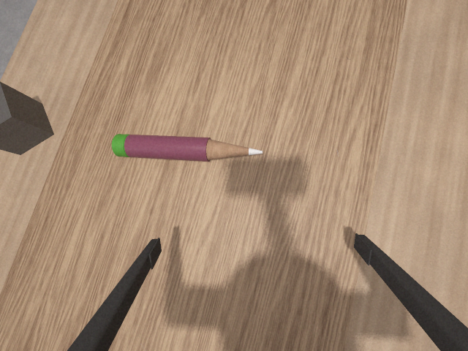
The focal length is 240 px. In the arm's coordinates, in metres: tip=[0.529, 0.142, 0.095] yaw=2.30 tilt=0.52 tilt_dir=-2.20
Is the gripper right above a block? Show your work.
Block: at (21, 121)
Going straight down, the gripper lands at: (259, 239)
Gap right in the picture ~ -0.171 m
Gap up in the picture ~ 0.089 m
Picture right, in the arm's axes = (cos(yaw), sin(yaw)) = (cos(2.30), sin(2.30)) = (-0.666, 0.746)
Picture up, in the arm's axes = (-sin(yaw), cos(yaw)) = (-0.746, -0.666)
Move = gap right * picture right + gap up * picture up = -0.171 * (-0.666, 0.746) + 0.089 * (-0.746, -0.666) = (0.047, -0.187) m
Goal = tip + move = (0.529, 0.142) + (0.047, -0.187) = (0.576, -0.045) m
Length of the move = sqrt(0.047**2 + (-0.187)**2) = 0.193 m
Lined up (within 0.02 m)? 0.193 >= 0.02, so no
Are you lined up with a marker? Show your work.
Marker: at (176, 148)
Going straight down, the gripper lands at: (259, 239)
Gap right in the picture ~ -0.054 m
Gap up in the picture ~ 0.063 m
Picture right, in the arm's axes = (cos(yaw), sin(yaw)) = (cos(2.30), sin(2.30)) = (-0.666, 0.746)
Picture up, in the arm's axes = (-sin(yaw), cos(yaw)) = (-0.746, -0.666)
Move = gap right * picture right + gap up * picture up = -0.054 * (-0.666, 0.746) + 0.063 * (-0.746, -0.666) = (-0.011, -0.082) m
Goal = tip + move = (0.529, 0.142) + (-0.011, -0.082) = (0.518, 0.060) m
Length of the move = sqrt((-0.011)**2 + (-0.082)**2) = 0.083 m
Lined up (within 0.02 m)? 0.083 >= 0.02, so no
